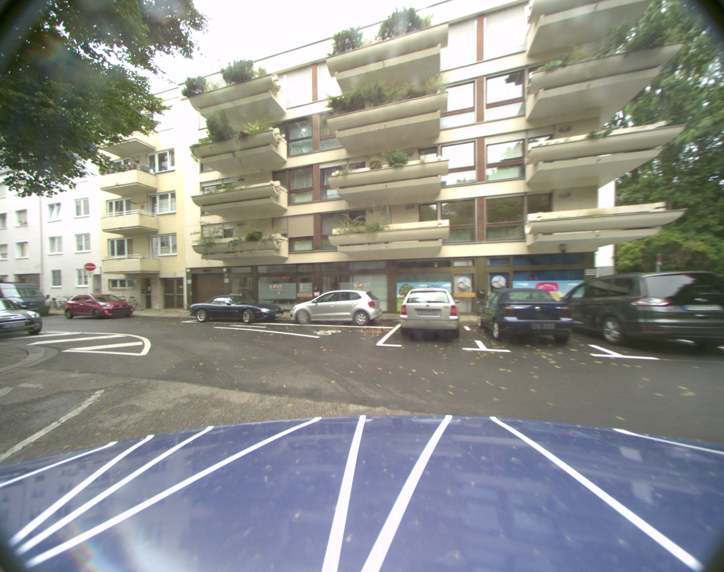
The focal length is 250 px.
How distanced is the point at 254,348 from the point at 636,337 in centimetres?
905

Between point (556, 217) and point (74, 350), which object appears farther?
point (556, 217)

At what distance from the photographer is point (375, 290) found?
44.0 feet

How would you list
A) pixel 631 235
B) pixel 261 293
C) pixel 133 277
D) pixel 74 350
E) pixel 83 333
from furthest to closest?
pixel 133 277 > pixel 261 293 > pixel 83 333 > pixel 631 235 > pixel 74 350

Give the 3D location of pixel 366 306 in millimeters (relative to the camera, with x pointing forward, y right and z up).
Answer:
(9808, 108, -681)

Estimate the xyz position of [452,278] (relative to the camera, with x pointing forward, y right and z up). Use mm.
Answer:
(12149, 4252, 507)

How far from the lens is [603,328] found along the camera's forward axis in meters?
6.42

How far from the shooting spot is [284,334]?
8.94 m

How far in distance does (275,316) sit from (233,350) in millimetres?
4609

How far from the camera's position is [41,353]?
727 centimetres

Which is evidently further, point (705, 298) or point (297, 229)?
point (297, 229)

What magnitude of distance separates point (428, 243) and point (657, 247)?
2670 centimetres

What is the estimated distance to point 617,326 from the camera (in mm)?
5933

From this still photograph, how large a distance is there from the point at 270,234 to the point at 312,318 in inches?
282

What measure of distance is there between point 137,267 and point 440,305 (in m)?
19.2

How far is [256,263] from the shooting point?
15256 millimetres

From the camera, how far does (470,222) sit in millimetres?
14897

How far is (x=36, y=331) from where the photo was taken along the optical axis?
9379 mm

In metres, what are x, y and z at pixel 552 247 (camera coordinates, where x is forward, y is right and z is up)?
(10.89, 8.08, 1.76)

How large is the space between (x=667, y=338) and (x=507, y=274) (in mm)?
6797

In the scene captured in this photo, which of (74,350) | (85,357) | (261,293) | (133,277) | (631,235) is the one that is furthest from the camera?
(133,277)

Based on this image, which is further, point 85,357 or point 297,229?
point 297,229

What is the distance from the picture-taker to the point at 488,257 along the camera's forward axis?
11.6 meters
